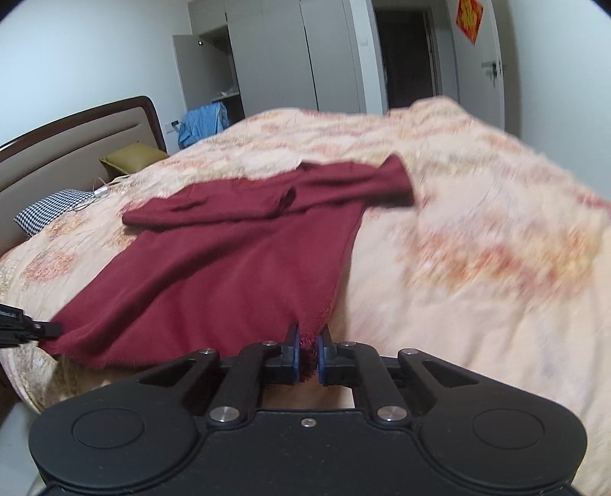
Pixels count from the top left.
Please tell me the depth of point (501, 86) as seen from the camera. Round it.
roughly 146 centimeters
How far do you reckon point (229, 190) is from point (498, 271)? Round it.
roughly 51 centimeters
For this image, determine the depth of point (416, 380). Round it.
roughly 7 centimeters
